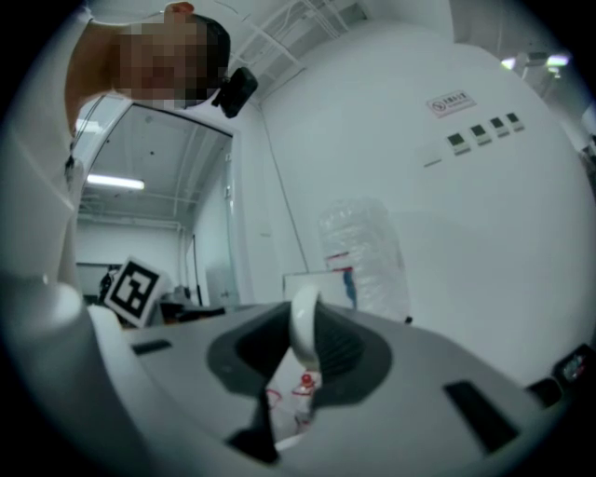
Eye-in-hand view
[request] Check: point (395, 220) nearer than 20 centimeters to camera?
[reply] no
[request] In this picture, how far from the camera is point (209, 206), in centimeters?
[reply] It's 215.9 centimeters away.
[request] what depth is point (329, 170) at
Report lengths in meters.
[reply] It's 0.710 meters away.
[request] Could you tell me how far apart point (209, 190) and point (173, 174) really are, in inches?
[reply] I get 37.1 inches.
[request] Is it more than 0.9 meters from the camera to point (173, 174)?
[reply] yes
